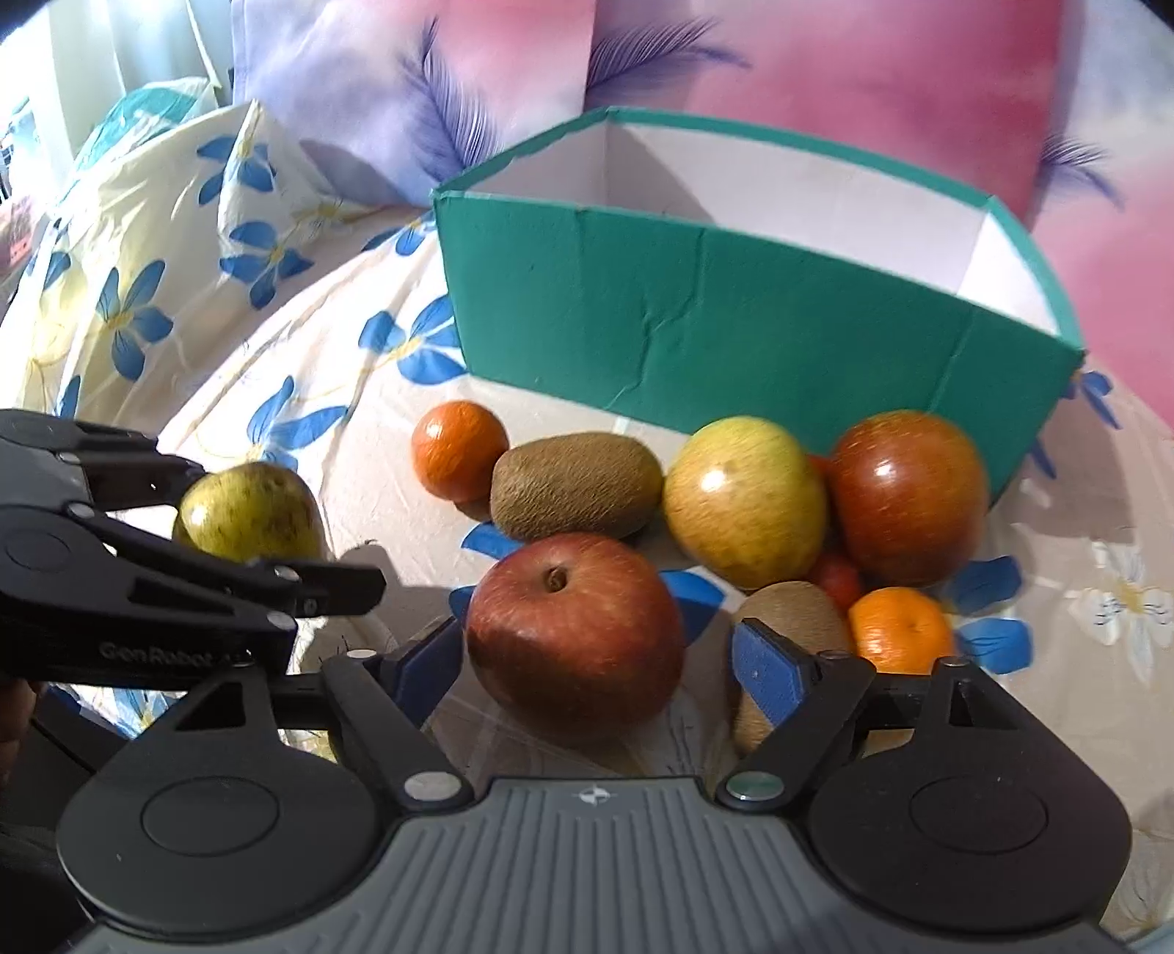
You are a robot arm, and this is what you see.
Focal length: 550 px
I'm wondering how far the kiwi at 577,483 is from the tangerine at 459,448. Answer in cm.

Approx. 5.1 centimetres

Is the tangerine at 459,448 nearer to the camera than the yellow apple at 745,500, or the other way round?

The yellow apple

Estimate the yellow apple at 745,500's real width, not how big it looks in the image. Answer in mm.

Approx. 64 millimetres

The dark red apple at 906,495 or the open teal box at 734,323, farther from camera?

The open teal box

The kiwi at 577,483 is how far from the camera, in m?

Approx. 0.199 metres

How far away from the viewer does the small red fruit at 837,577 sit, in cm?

Approx. 18.8 centimetres

